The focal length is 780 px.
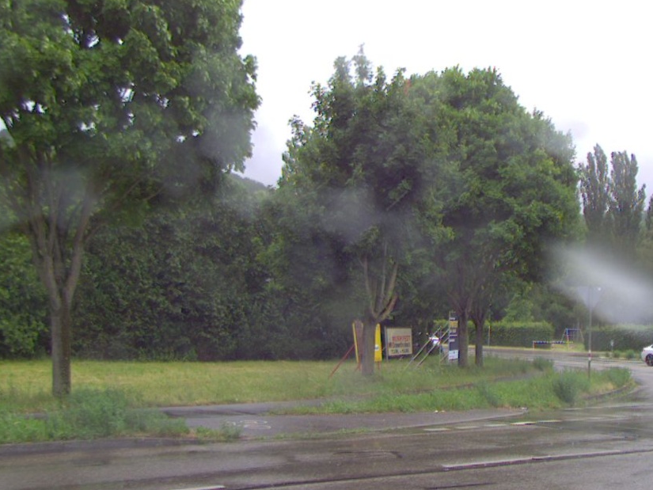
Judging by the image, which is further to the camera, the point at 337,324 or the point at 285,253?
the point at 337,324

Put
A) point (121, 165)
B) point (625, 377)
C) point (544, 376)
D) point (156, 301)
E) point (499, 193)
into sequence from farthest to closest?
point (156, 301) > point (499, 193) > point (625, 377) > point (544, 376) > point (121, 165)

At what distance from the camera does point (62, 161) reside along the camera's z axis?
14108 millimetres

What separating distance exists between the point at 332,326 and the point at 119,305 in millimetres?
13635

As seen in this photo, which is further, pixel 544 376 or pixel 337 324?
pixel 337 324

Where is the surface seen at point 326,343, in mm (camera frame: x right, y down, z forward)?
(57, 6059, 49563)

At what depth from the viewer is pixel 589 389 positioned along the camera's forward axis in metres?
20.6

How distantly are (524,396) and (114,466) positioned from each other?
10523mm

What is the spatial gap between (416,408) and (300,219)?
7016 mm

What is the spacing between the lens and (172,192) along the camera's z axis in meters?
18.6

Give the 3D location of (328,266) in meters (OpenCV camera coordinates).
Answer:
(0.07, 0.60, 22.07)

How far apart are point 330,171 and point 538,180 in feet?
35.9

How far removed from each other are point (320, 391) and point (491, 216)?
1540cm

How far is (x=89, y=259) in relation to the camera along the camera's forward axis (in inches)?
1784

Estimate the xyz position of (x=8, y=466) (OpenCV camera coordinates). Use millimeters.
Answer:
(-4249, 2853, 10379)

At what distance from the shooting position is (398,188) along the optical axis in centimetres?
2099

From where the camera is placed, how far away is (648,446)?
1021 cm

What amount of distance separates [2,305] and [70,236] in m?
27.6

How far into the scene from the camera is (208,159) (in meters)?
17.7

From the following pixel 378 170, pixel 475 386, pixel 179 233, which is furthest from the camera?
pixel 179 233

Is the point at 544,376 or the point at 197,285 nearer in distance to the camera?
the point at 544,376

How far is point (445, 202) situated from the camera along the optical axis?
28.3m

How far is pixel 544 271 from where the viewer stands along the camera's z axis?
3882 cm
